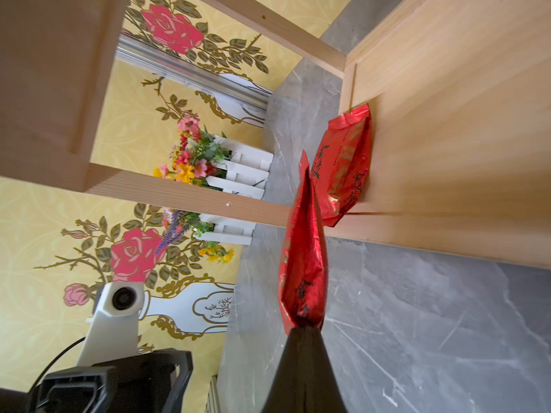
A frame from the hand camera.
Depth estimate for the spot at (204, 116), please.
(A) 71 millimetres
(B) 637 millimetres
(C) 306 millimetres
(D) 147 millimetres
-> B
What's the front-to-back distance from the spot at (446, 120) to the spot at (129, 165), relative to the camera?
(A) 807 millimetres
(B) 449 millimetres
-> B
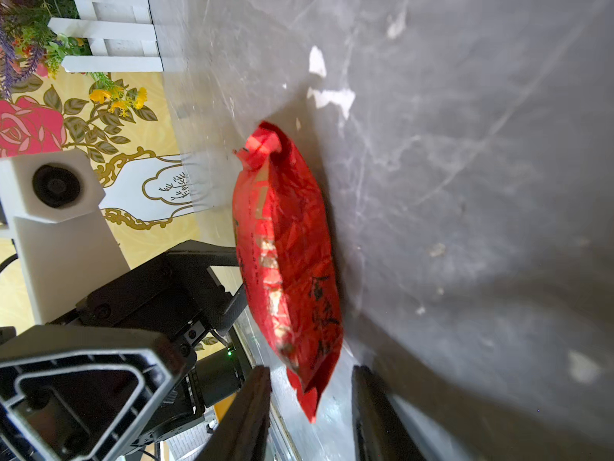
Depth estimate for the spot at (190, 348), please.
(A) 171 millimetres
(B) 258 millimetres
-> A
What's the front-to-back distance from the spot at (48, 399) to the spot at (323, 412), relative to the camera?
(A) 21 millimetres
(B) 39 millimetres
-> B
